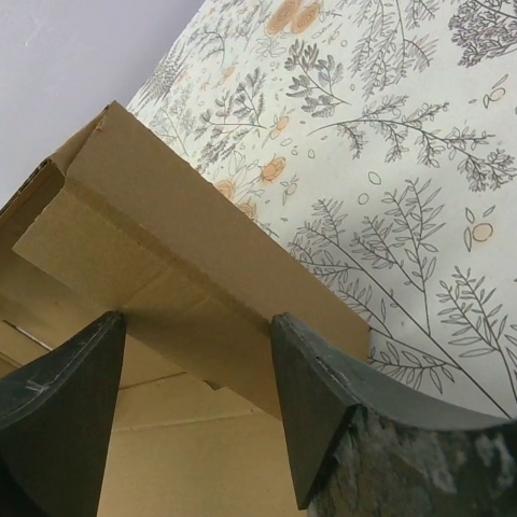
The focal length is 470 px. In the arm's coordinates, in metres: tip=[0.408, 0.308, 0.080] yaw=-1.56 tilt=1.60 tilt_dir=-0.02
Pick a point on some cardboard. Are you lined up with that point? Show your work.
Cardboard: pixel (116, 234)
Where the gripper would land if it went straight down: (196, 321)
Gap right in the image ~ 0.013 m (as if seen from straight overhead; perspective puts the point's pixel left of the landing spot)
Gap up in the image ~ 0.002 m
Image right, in the arm's axes = (cos(yaw), sin(yaw)) = (cos(-1.56), sin(-1.56)) = (0.011, -1.000)
Image up, in the arm's axes = (-sin(yaw), cos(yaw)) = (1.000, 0.011)
Move = gap right * image right + gap up * image up = 0.013 * (0.011, -1.000) + 0.002 * (1.000, 0.011) = (0.002, -0.013) m
New position = tip + move = (0.408, 0.308) + (0.002, -0.013) = (0.410, 0.295) m
Length of the move = sqrt(0.002**2 + (-0.013)**2) = 0.013 m
Lined up (within 0.02 m)? 0.013 < 0.02, so yes
